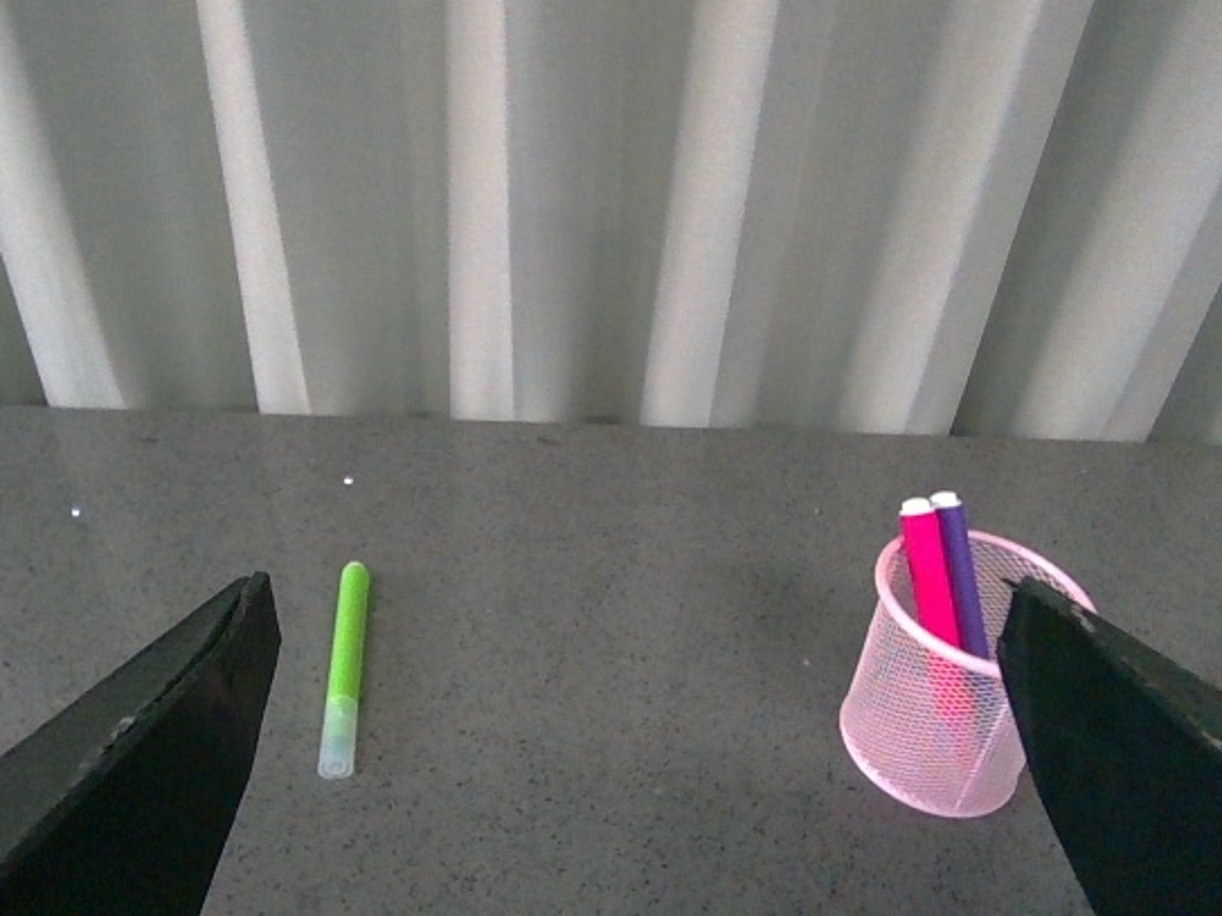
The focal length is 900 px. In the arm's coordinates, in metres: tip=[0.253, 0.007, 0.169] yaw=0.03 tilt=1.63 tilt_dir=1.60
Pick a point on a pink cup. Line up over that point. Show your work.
Pink cup: pixel (944, 694)
Going straight down, the gripper lands: below the image
Error right in the image ≈ 0.158 m
Error up in the image ≈ 0.192 m
Image right, in the arm's axes = (cos(yaw), sin(yaw)) = (cos(0.03), sin(0.03)) = (1.000, 0.030)
Image up, in the arm's axes = (-sin(yaw), cos(yaw)) = (-0.030, 1.000)
Move = error right × image right + error up × image up = 0.158 × (1.000, 0.030) + 0.192 × (-0.030, 1.000) = (0.152, 0.197) m
Goal = tip + move = (0.253, 0.007) + (0.152, 0.197) = (0.405, 0.204) m
Distance to move = √(0.152² + 0.197²) = 0.249 m
Lined up already (within 0.02 m)? 0.249 ≥ 0.02, so no
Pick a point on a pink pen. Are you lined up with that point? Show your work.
Pink pen: pixel (930, 572)
Going straight down, the gripper lands: below the image
Error right in the image ≈ 0.158 m
Error up in the image ≈ 0.227 m
Image right, in the arm's axes = (cos(yaw), sin(yaw)) = (cos(0.03), sin(0.03)) = (1.000, 0.030)
Image up, in the arm's axes = (-sin(yaw), cos(yaw)) = (-0.030, 1.000)
Move = error right × image right + error up × image up = 0.158 × (1.000, 0.030) + 0.227 × (-0.030, 1.000) = (0.151, 0.232) m
Goal = tip + move = (0.253, 0.007) + (0.151, 0.232) = (0.404, 0.239) m
Distance to move = √(0.151² + 0.232²) = 0.277 m
Lined up (within 0.02 m)? 0.277 ≥ 0.02, so no
